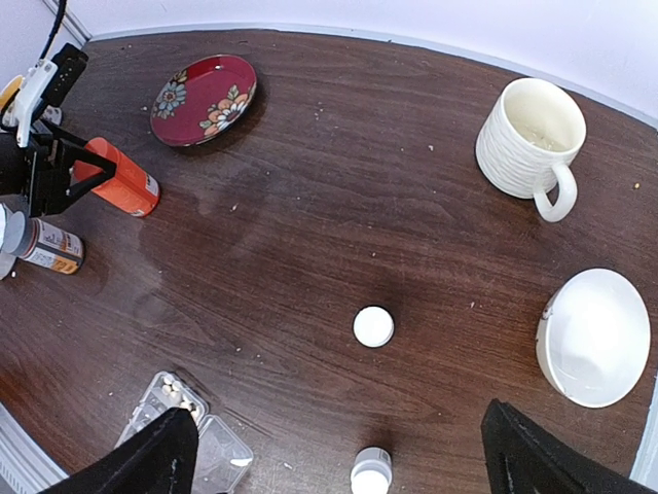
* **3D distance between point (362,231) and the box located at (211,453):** 10.8 inches
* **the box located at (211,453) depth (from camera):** 11.4 inches
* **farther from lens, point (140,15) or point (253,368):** Point (140,15)
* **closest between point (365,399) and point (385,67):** Point (365,399)
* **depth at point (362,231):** 13.6 inches
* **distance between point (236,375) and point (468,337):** 8.8 inches
